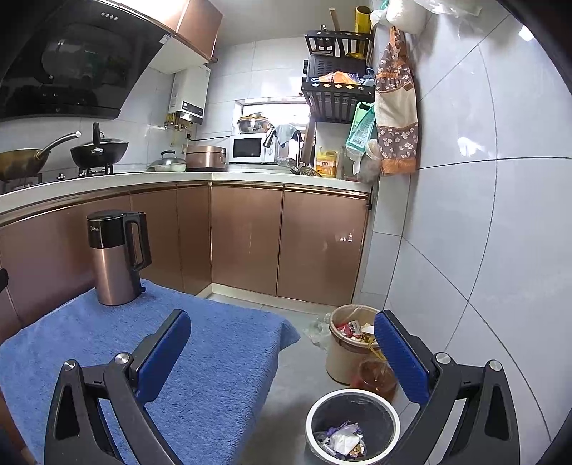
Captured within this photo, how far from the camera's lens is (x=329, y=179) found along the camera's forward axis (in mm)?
1049

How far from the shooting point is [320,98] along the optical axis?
1.028 metres

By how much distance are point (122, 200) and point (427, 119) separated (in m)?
1.147

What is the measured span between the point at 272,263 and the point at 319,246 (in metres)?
0.292

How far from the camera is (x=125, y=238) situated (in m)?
0.458

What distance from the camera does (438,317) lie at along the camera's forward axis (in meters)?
0.449

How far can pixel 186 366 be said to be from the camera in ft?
1.075

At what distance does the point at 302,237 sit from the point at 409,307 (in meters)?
0.672

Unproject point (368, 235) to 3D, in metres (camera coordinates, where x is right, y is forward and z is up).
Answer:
(0.415, 1.002, 0.064)

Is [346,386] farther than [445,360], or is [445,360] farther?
[346,386]

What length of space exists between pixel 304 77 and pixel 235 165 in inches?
36.46

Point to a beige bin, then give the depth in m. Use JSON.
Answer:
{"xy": [348, 344], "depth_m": 0.713}

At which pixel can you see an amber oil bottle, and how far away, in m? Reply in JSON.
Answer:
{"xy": [376, 375], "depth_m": 0.599}

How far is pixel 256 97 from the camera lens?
151.0 centimetres

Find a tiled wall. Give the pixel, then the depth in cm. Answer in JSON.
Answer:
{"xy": [464, 233], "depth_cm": 37.8}

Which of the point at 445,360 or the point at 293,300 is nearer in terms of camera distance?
the point at 445,360

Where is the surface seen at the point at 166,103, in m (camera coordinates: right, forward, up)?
(-0.893, 1.240, 1.113)

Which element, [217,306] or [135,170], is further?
[135,170]

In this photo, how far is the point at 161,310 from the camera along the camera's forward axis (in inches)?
18.76

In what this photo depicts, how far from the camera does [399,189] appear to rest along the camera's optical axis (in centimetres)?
81.8
